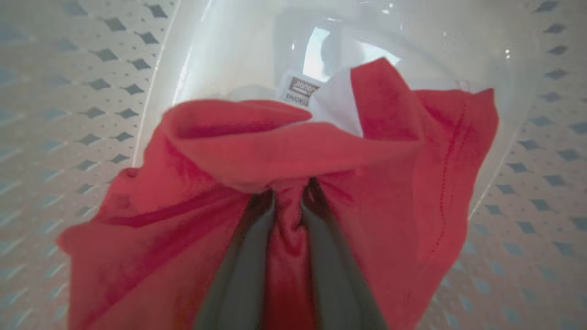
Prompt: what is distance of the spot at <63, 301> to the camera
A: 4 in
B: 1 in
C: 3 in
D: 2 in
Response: A

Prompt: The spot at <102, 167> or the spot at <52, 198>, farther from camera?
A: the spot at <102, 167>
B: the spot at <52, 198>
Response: A

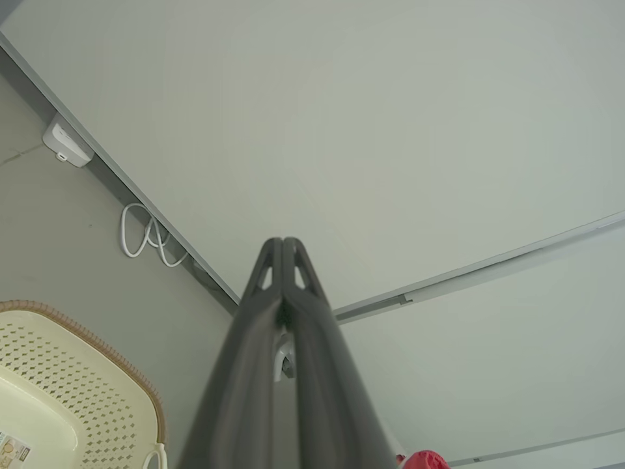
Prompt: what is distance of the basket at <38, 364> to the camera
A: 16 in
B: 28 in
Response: A

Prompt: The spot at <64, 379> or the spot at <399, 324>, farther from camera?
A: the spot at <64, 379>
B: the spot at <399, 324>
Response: B

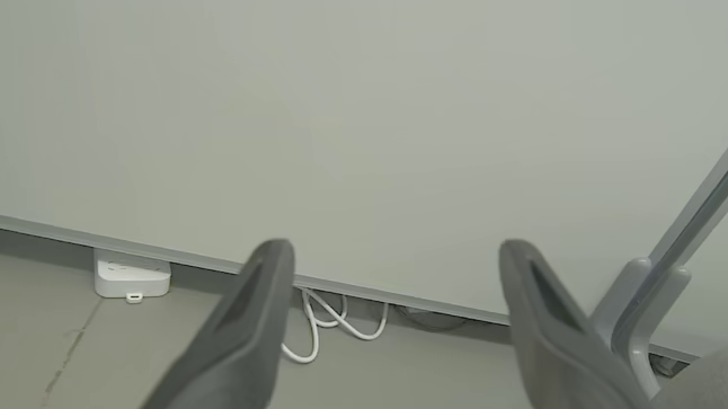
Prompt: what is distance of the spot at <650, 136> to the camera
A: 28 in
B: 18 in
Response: A

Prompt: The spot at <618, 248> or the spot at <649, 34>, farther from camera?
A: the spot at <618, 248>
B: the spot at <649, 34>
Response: A

